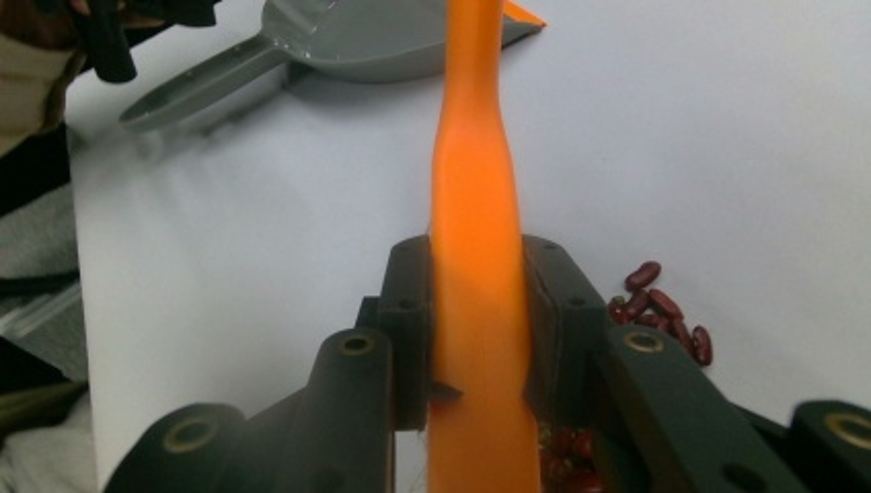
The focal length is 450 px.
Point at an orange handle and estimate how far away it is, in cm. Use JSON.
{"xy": [481, 426], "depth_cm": 7.7}
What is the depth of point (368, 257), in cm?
21.9
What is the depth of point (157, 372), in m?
0.214
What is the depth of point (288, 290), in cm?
22.0
